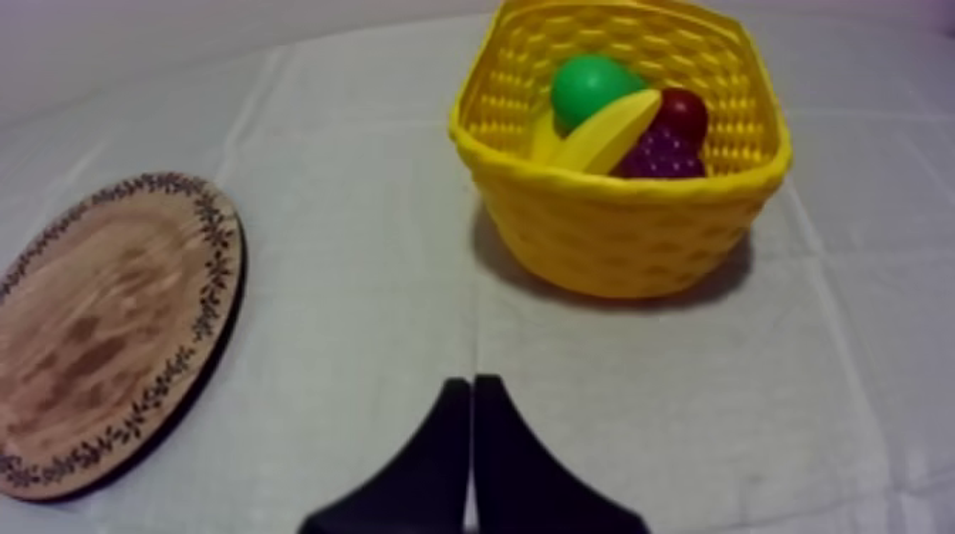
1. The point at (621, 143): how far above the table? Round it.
0.04 m
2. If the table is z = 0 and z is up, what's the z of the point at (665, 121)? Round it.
0.04 m
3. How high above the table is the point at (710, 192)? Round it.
0.10 m
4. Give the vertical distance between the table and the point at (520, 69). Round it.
0.06 m
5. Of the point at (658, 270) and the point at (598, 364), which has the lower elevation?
the point at (598, 364)
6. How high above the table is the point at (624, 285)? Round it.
0.02 m
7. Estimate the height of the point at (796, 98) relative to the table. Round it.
0.00 m
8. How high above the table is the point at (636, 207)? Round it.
0.09 m
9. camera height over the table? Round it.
0.27 m
